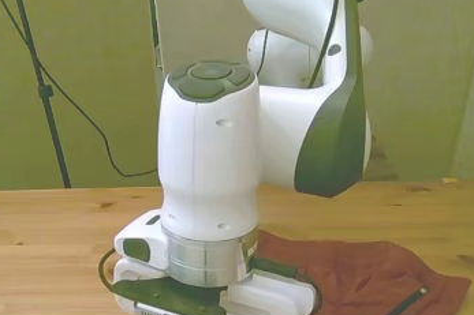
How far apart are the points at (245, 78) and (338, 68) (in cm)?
14.2
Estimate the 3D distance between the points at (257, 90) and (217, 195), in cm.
8.8
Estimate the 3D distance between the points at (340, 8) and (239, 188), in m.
0.250
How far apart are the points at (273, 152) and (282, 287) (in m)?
0.120
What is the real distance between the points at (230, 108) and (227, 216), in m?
0.089
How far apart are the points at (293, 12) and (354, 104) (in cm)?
17.3
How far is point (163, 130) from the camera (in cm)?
42.4
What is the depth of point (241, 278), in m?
0.483
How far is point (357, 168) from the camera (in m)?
0.483
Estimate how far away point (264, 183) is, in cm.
51.7
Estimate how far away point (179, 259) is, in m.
0.463
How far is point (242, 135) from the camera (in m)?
0.413
